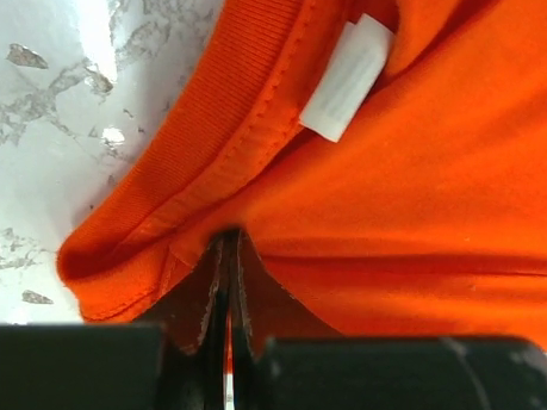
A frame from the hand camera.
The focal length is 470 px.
Query: Image question: is the small white tag up or down from the orange cloth at pixel (454, 215)?
Result: up
Query: To put the orange cloth at pixel (454, 215) where the small white tag is, should it go right or left in the photo?
Result: left
